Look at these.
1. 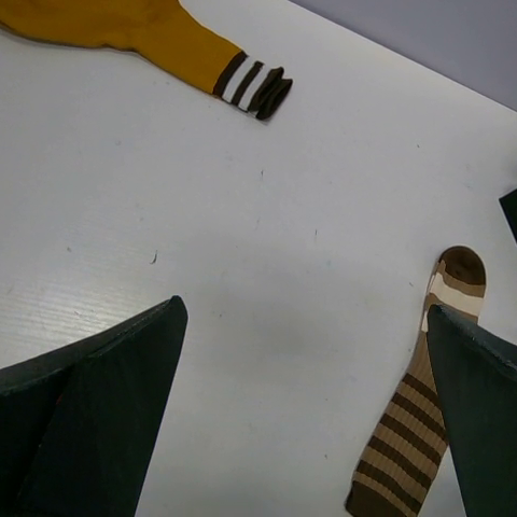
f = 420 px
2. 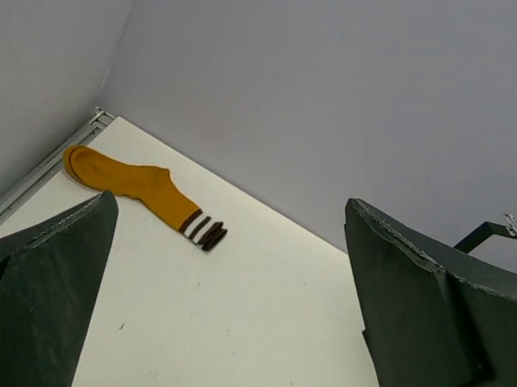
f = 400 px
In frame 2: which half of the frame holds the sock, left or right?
left

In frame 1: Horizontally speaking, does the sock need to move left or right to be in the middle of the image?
left

